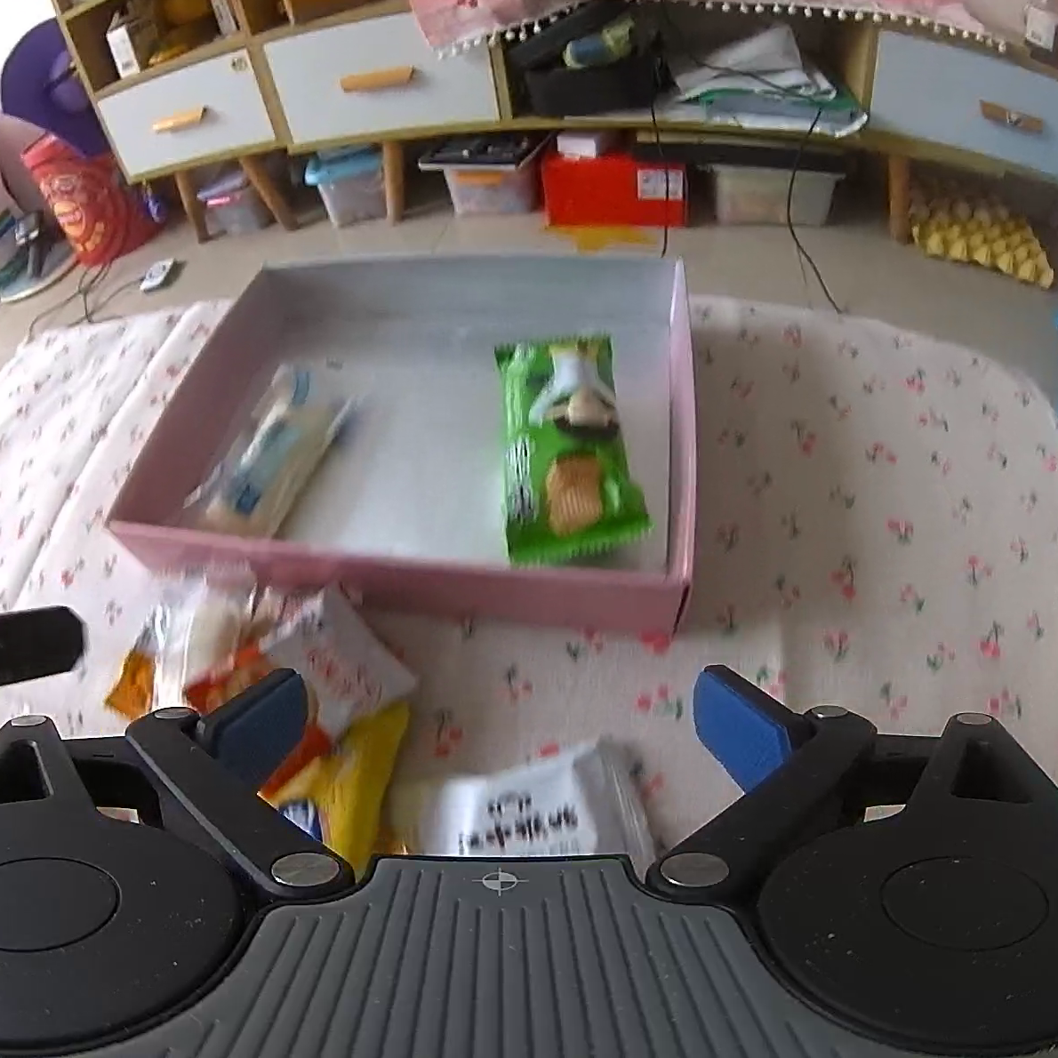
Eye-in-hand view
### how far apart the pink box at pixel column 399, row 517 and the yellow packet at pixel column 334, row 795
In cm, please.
13.3 cm.

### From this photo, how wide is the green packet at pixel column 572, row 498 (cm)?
4.7 cm.

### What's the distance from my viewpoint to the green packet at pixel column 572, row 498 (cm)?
25.3 cm.

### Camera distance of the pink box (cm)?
30.3 cm.

